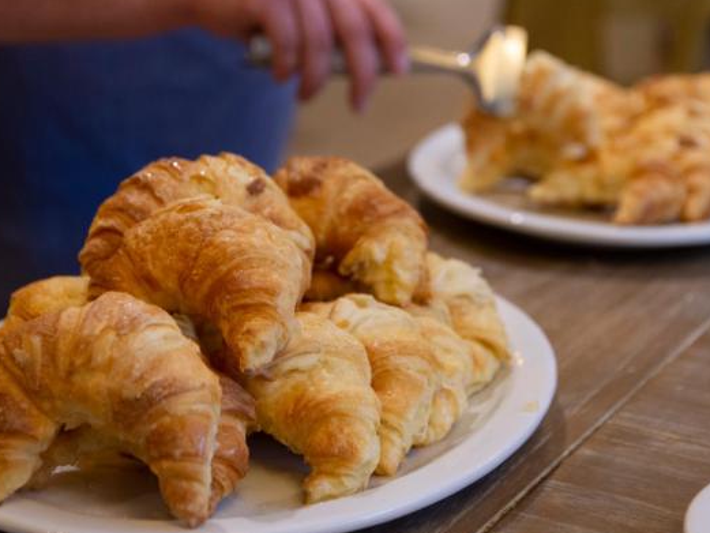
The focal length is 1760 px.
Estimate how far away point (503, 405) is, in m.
0.881
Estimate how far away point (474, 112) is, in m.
1.222
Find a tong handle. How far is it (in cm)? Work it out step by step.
Location: (340, 63)
Edges: (247, 52), (470, 60)
Size in pixels = sqrt((470 - 247)**2 + (60 - 52)**2) = 223 px
True size ~ 16.2 cm
Depth = focal length * true size / size in pixels = 1760 * 16.2 / 223 = 127.9 cm
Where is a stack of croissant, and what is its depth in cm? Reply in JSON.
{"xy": [237, 338], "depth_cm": 80.1}
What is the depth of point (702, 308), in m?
1.037
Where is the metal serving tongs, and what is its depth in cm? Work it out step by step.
Location: (472, 64)
Edges: (248, 51), (521, 70)
Size in pixels = sqrt((521 - 248)**2 + (70 - 51)**2) = 274 px
True size ~ 19.4 cm
Depth = focal length * true size / size in pixels = 1760 * 19.4 / 274 = 124.6 cm
